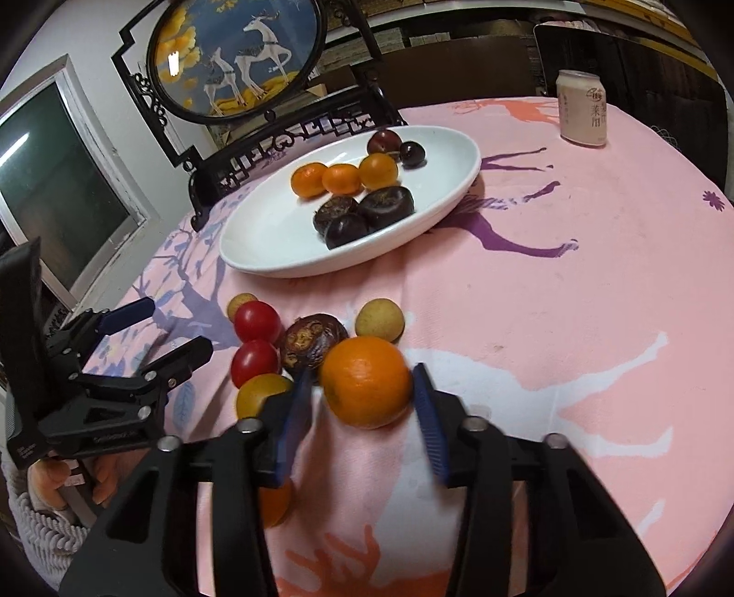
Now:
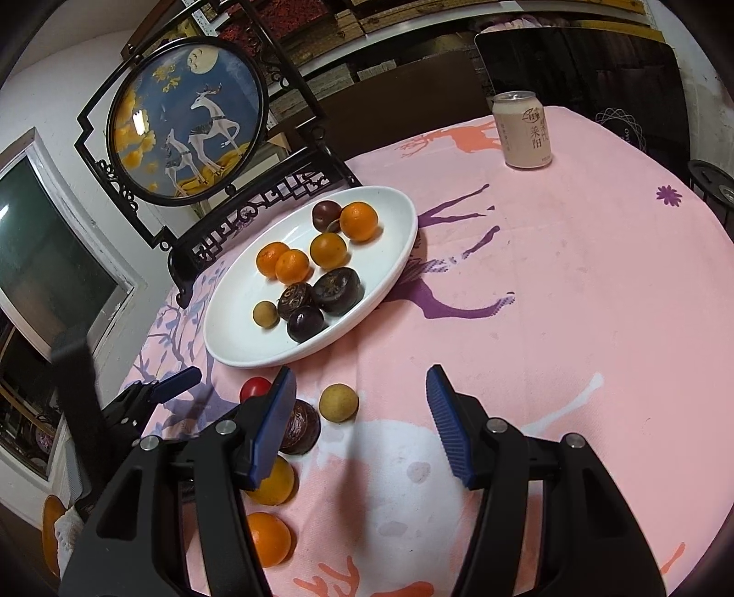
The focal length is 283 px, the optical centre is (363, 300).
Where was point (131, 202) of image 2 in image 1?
[161, 118]
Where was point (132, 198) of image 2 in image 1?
[163, 113]
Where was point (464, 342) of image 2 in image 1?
[529, 277]
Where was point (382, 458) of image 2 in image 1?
hidden
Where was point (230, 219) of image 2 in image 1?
[263, 146]
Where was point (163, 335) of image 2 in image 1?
[169, 257]
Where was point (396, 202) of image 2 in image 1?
[455, 140]
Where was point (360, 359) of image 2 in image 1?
[407, 280]
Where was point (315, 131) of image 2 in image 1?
[370, 72]
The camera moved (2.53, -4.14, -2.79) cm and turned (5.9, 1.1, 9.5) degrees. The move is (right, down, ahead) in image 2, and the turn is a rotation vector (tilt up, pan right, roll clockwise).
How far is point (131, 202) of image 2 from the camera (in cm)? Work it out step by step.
Match in image 1: (161, 118)
Lens distortion: too large to triangulate
Depth by eye ≈ 37.1 cm
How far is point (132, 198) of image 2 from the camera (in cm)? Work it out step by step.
Match in image 1: (163, 113)
Lens distortion: too large to triangulate
Depth by eye ≈ 36.9 cm
